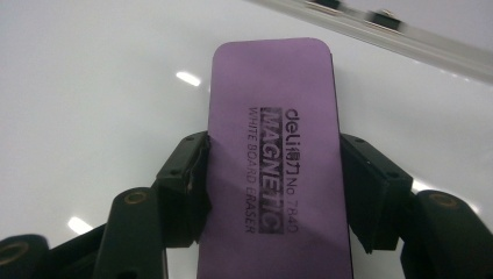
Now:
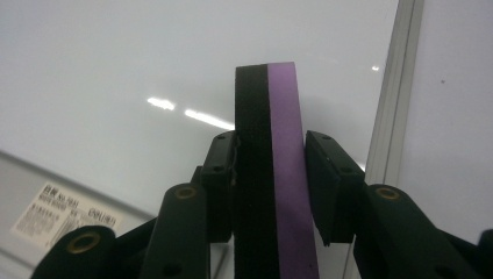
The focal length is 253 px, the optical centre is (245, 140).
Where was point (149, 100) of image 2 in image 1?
out of view
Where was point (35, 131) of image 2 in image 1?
out of view
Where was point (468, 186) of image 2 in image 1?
out of view
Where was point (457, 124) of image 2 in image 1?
out of view
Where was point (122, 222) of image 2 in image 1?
out of view
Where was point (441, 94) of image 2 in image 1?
out of view
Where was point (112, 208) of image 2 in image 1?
out of view
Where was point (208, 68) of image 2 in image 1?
out of view
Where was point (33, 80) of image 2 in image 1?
out of view
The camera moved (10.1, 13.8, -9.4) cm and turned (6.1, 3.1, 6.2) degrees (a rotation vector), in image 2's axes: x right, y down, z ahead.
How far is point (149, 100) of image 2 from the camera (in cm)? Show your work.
In image 1: out of view, so can't triangulate
Estimated depth ≈ 17.8 cm
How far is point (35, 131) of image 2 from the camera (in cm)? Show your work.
In image 1: out of view, so can't triangulate
Estimated depth ≈ 17.4 cm
